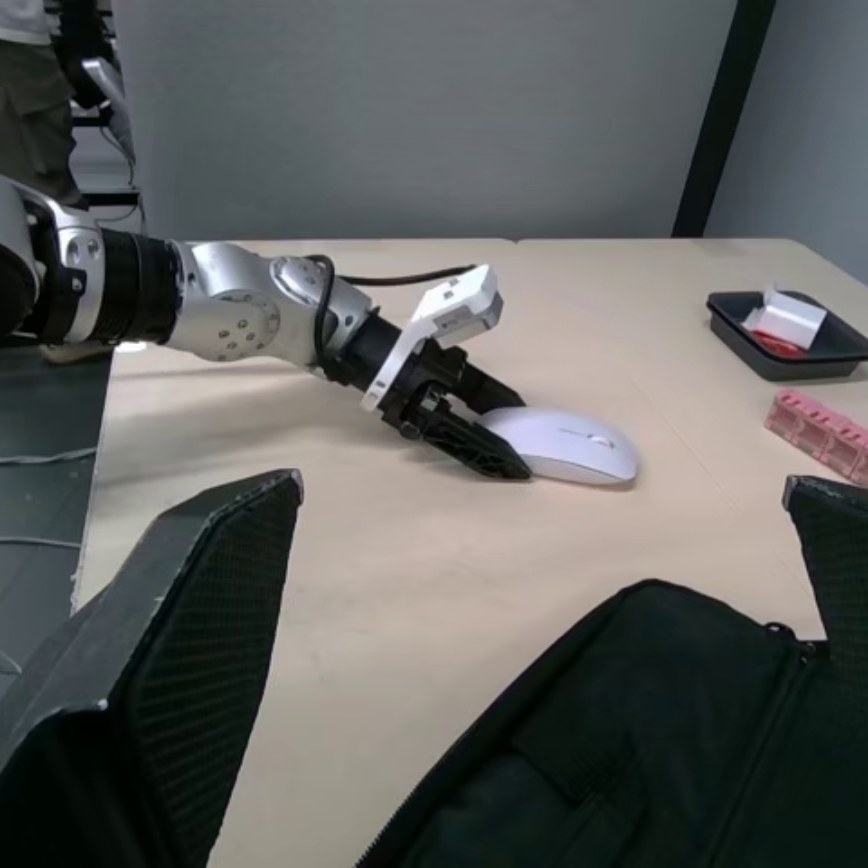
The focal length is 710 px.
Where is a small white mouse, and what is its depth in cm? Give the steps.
Location: (568, 447)
Edges: (492, 431), (638, 460)
Size in pixels = √((638 - 492)² + (460 - 431)²) = 149 px
Real size ≈ 9.9 cm
Distance from the camera = focal length × real size / size in pixels = 710 × 9.9 / 149 = 47.2 cm
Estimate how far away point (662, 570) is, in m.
0.406
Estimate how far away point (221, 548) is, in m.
0.075
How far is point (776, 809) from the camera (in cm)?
26.0
